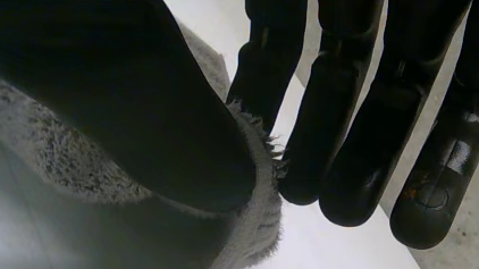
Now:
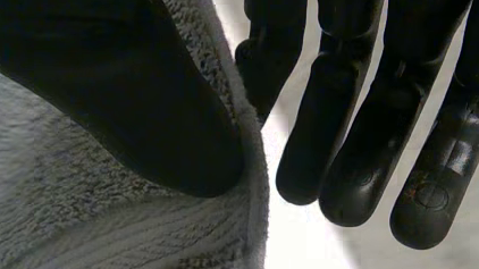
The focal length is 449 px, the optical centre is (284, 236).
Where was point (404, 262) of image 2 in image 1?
out of view
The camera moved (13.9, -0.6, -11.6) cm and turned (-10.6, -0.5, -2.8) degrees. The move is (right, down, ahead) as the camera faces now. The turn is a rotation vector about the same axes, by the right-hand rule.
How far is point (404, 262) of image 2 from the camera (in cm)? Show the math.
Match in image 1: out of view, so can't triangulate
Depth ~ 71.1 cm
